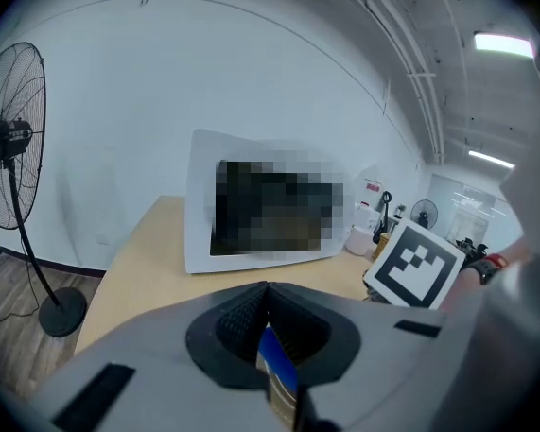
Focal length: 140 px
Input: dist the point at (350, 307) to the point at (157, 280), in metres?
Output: 0.295
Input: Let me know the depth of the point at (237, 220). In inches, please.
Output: 9.5
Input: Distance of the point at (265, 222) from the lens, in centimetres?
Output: 26.7
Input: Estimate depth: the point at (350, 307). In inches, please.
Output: 2.6
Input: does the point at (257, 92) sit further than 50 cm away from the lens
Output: Yes.
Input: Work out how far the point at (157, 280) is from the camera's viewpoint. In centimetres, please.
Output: 20.9
